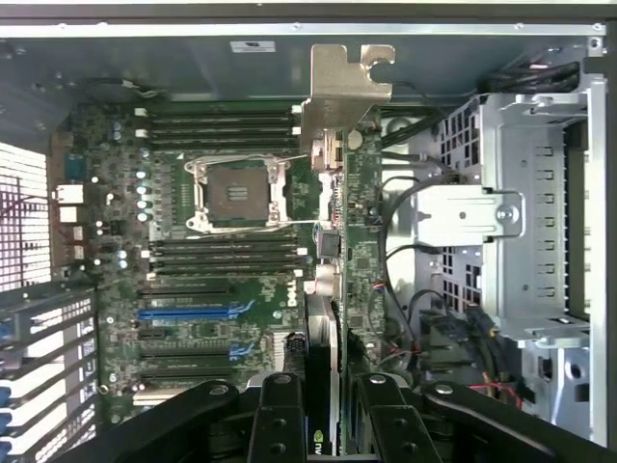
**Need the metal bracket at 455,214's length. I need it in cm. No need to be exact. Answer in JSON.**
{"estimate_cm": 9}

